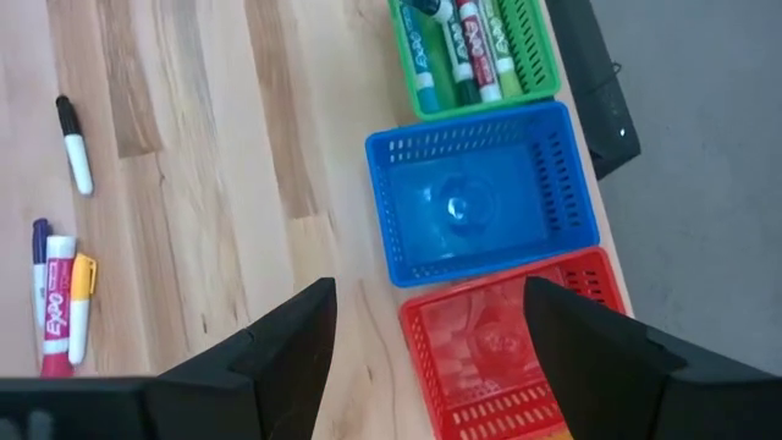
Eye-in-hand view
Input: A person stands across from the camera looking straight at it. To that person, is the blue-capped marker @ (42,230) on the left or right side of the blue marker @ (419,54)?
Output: Right
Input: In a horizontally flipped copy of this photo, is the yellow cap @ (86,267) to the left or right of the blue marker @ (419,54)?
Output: Right
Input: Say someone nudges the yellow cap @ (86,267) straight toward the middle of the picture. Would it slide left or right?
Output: Right
